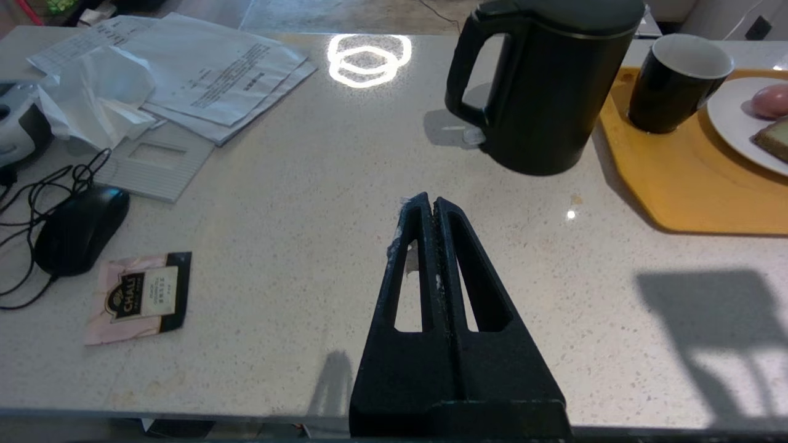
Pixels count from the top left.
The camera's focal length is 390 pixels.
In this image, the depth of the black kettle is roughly 14 inches.
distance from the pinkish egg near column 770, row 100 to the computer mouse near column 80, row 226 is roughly 34 inches
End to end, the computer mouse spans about 4 inches.
